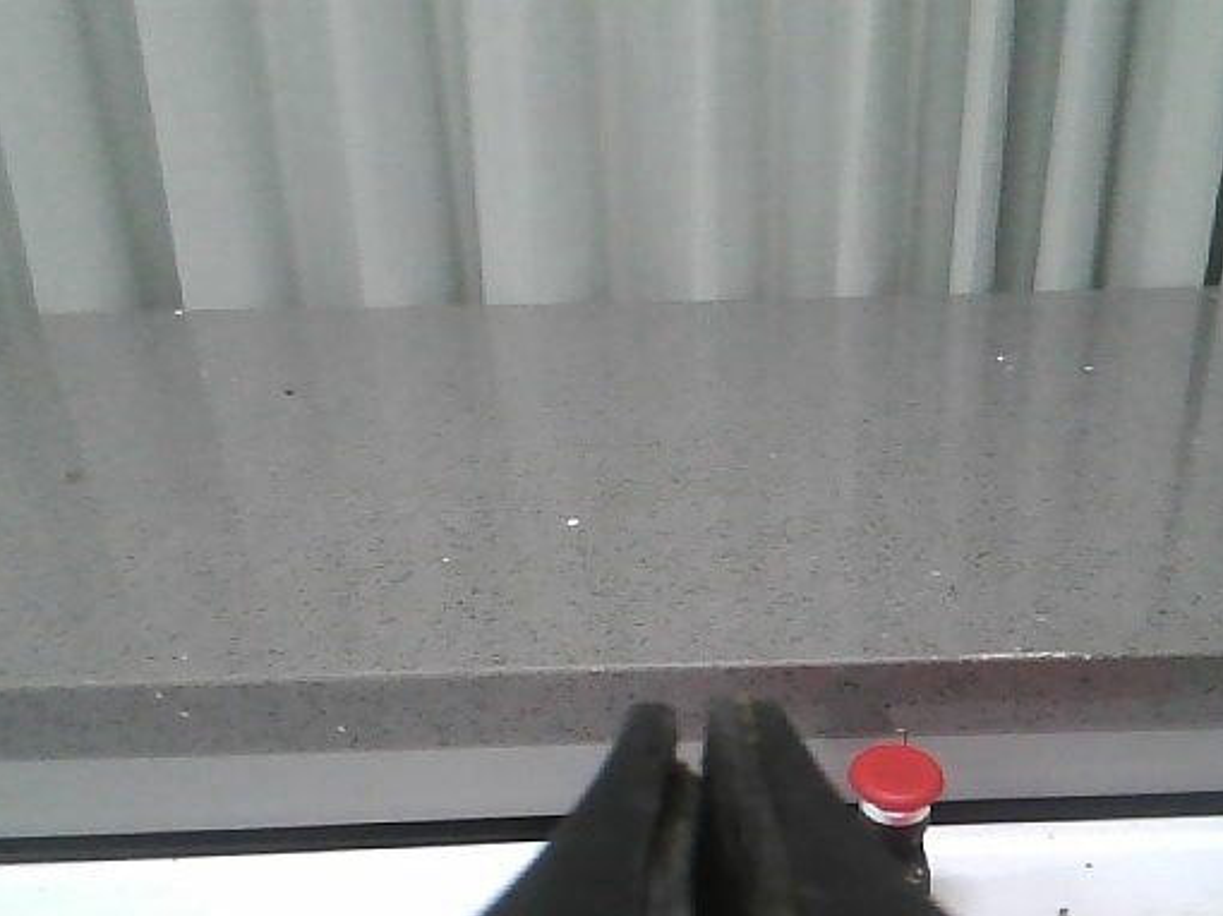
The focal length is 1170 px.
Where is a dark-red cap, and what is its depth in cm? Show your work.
Location: (898, 778)
Endpoints: (850, 778), (943, 778)
Span in pixels = 943 - 850 = 93 px
True span ≈ 3.8 cm
Depth = focal length · true span / span in pixels = 1170 · 3.8 / 93 = 47.8 cm
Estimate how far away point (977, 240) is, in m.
1.122
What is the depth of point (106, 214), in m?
1.105
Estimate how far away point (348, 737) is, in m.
0.543
